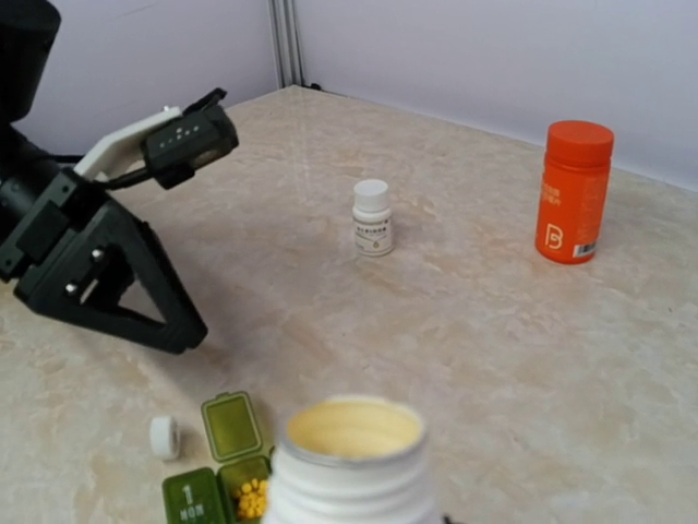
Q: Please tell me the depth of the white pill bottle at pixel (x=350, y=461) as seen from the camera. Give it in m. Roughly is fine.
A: ~0.07 m
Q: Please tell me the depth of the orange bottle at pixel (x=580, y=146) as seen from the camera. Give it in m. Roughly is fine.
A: ~0.38 m
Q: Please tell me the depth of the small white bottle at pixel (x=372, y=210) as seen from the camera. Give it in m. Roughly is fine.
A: ~0.45 m
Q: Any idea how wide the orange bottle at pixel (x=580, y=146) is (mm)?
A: ~51 mm
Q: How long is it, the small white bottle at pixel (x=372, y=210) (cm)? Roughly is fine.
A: ~6 cm
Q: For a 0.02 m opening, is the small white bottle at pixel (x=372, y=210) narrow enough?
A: no
